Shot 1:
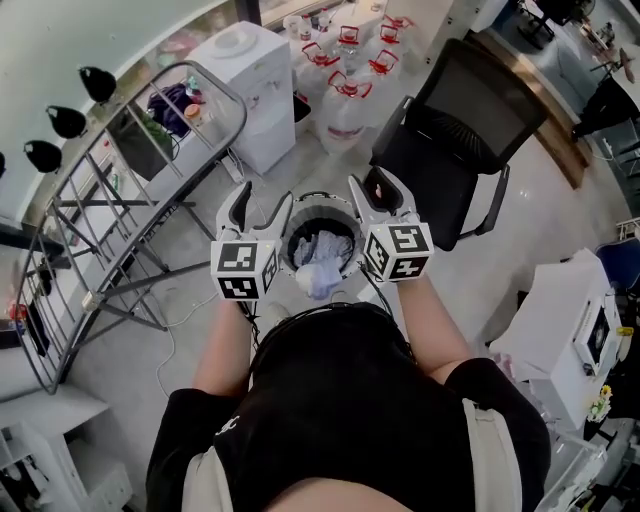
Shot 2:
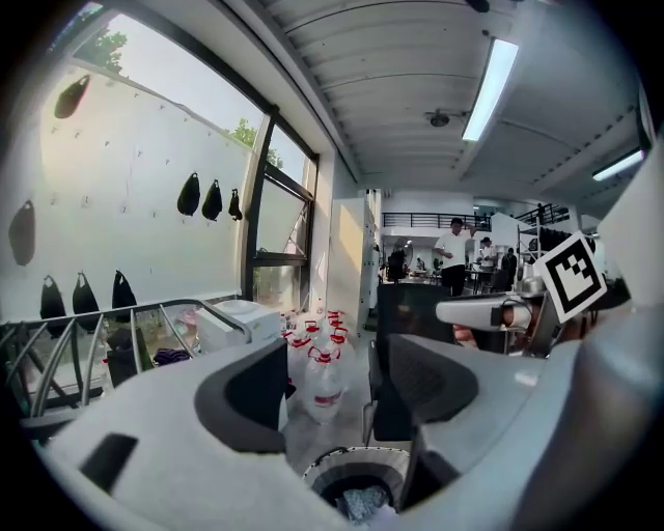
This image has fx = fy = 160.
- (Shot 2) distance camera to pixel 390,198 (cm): 668
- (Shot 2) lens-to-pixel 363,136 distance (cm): 176
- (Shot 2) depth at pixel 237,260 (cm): 110
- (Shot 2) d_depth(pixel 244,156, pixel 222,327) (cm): 54
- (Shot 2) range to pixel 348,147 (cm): 194
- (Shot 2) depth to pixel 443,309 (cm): 16
